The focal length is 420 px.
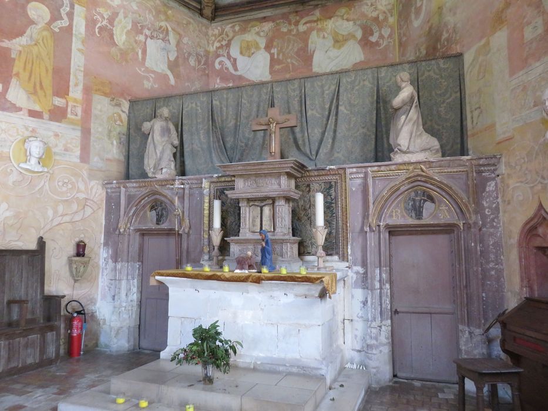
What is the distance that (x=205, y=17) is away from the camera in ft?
34.2

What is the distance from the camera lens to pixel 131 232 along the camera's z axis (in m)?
7.67

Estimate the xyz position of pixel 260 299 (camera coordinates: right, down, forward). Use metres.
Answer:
(-0.17, 1.14, 5.12)

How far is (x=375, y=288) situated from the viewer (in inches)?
237

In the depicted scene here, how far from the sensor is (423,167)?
5.86 metres

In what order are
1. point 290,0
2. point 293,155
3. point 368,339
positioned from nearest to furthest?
point 368,339 < point 293,155 < point 290,0

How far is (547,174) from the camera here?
4.67 meters

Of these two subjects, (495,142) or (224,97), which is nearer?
(495,142)

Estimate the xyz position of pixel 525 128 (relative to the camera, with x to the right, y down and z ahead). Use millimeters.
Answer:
(3020, -921, 5035)

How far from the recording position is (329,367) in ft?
16.1

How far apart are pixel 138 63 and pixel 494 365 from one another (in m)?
8.07

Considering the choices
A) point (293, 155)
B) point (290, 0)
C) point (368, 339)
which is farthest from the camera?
point (290, 0)

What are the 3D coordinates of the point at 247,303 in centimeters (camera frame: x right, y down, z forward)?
(-33, 121, 518)

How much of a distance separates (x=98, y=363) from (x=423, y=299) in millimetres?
5114

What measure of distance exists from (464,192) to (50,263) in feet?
21.5

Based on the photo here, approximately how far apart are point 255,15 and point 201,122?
13.1 ft

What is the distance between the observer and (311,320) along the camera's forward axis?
4883 mm

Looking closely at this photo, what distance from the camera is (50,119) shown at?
23.0 ft

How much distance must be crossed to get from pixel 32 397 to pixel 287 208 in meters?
4.04

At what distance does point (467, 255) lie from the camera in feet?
18.7

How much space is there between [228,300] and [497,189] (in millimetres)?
3836

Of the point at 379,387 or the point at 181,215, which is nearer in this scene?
the point at 379,387

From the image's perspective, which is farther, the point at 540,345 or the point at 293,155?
the point at 293,155
